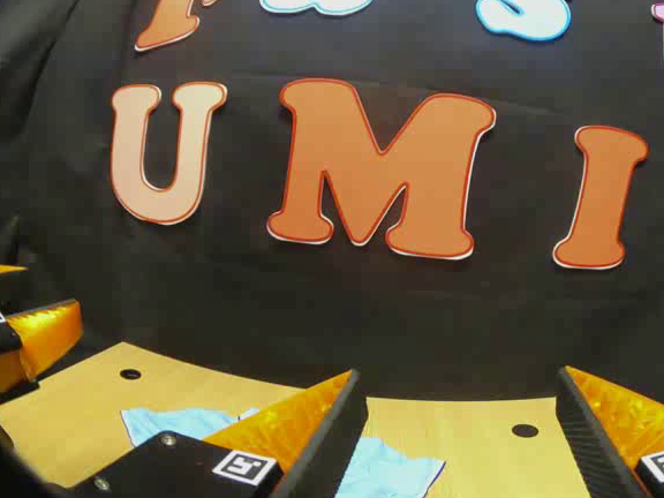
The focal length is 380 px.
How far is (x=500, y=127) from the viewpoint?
21.19 inches

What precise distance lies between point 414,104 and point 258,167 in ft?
0.967

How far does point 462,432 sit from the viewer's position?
0.580 meters

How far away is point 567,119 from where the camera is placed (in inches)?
20.01

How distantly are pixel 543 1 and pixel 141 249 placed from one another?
0.986m

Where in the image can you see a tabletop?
(130, 374)

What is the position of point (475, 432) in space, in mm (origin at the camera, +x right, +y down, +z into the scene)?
(231, 397, 574)

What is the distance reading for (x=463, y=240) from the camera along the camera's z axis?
0.594m

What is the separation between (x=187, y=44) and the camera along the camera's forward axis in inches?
24.50

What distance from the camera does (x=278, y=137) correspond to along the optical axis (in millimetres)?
615

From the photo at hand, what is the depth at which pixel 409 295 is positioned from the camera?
64.2 centimetres

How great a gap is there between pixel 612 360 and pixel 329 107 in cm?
81.3

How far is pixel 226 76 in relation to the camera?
2.021 feet

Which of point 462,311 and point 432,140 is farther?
point 462,311

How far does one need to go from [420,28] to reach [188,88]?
45.8 centimetres

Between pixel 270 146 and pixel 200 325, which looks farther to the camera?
pixel 200 325

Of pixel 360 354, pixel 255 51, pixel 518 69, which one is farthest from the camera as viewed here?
pixel 360 354

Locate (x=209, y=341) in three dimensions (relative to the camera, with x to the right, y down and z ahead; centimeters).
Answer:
(-28.4, 22.8, 76.8)
